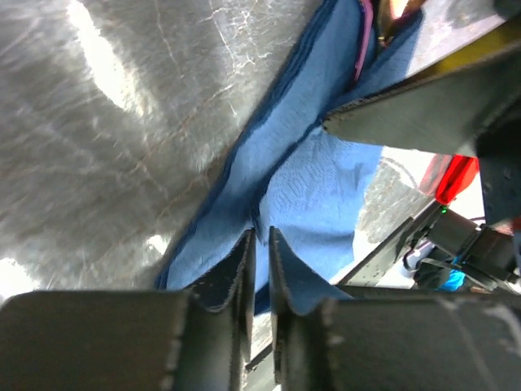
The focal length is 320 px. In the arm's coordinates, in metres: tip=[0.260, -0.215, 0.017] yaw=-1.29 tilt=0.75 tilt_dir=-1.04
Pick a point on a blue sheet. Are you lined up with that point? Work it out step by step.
Blue sheet: at (297, 179)
Spot straight below the gripper: (255, 231)
Gap right in the picture ~ 0.029 m
Gap up in the picture ~ 0.014 m
Picture right, in the arm's axes = (cos(yaw), sin(yaw)) = (cos(-1.29), sin(-1.29)) = (0.277, -0.961)
Picture up, in the arm's axes = (-sin(yaw), cos(yaw)) = (0.961, 0.277)
Move = gap right * picture right + gap up * picture up = 0.029 * (0.277, -0.961) + 0.014 * (0.961, 0.277) = (0.021, -0.024) m
Goal = tip + move = (0.260, -0.215) + (0.021, -0.024) = (0.281, -0.239) m
Length of the move = sqrt(0.021**2 + (-0.024)**2) = 0.032 m
Lined up (within 0.02 m)? 0.032 >= 0.02, so no
